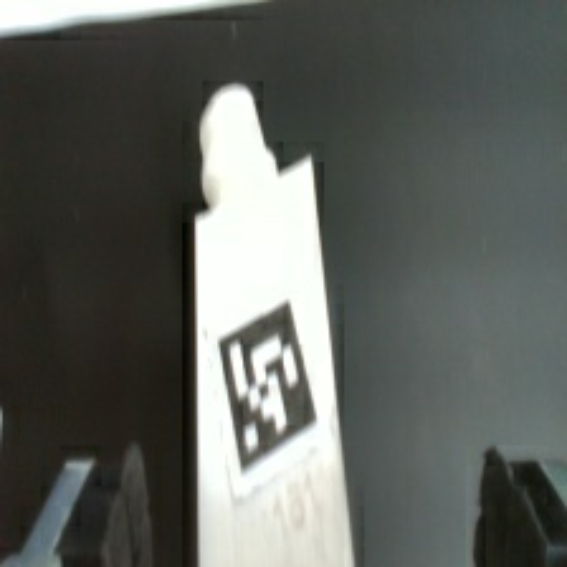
<question>what is distance of the spot at pixel (456,454) to the camera
Options: 0.13 meters | 0.07 meters</question>
<answer>0.13 meters</answer>
<question>So how far away from us is the spot at pixel (479,342) in this picture?
Options: 0.15 meters | 0.25 meters | 0.09 meters</question>
<answer>0.15 meters</answer>
<question>From the camera, how far is the spot at pixel (413,393)?
Options: 0.14 meters | 0.66 meters | 1.46 meters | 0.30 meters</question>
<answer>0.14 meters</answer>
<question>Please determine how far apart the spot at pixel (406,110) and the spot at pixel (406,353) are.
Options: 0.03 meters | 0.06 meters</question>
<answer>0.06 meters</answer>
<question>Let me know the depth of the spot at pixel (406,110).
Options: 0.17 meters | 0.37 meters</question>
<answer>0.17 meters</answer>
<question>Estimate the true distance between the spot at pixel (317,294) and the spot at pixel (355,277).
Options: 0.14 meters | 0.08 meters | 0.05 meters</question>
<answer>0.05 meters</answer>
